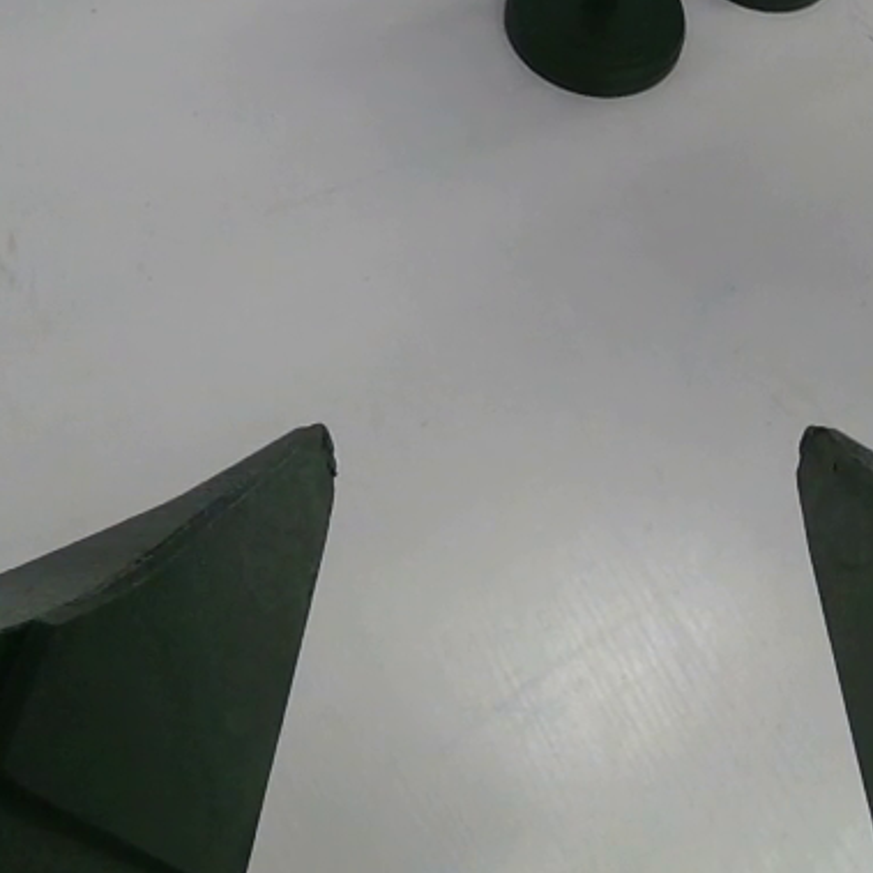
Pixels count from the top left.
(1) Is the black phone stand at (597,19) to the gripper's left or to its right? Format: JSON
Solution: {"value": "right"}
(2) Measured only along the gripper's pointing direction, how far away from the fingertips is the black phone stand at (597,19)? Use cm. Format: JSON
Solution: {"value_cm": 41.0}
